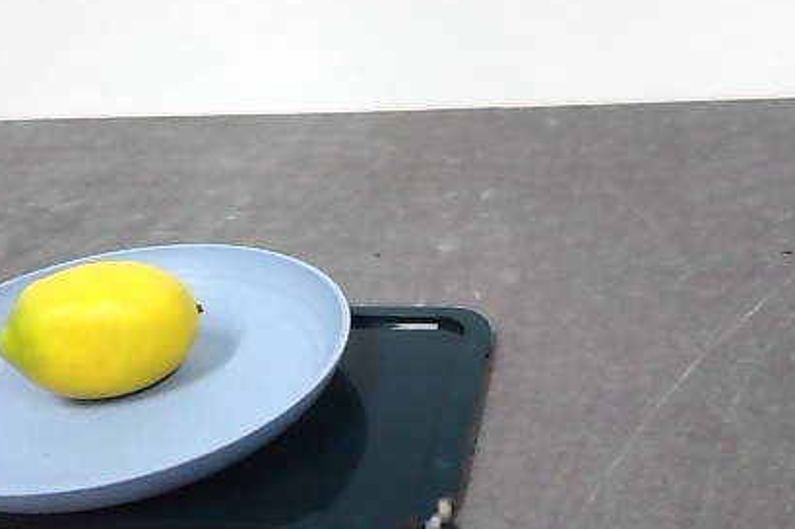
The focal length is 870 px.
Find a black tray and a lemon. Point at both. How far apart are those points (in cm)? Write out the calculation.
Black tray: at (373, 425), depth ~ 35.5 cm
Lemon: at (99, 330), depth ~ 34.1 cm
Gap across the image ~ 11.2 cm
Depth gap = 35.5 - 34.1 = 1.4 cm
Total distance = sqrt(gap across the image**2 + depth gap**2) = sqrt(11.2**2 + 1.4**2) = 11.3 cm
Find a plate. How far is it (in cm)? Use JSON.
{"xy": [256, 367], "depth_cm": 38.7}
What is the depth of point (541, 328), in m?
0.42
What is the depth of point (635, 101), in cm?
71.2
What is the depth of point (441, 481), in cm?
32.0
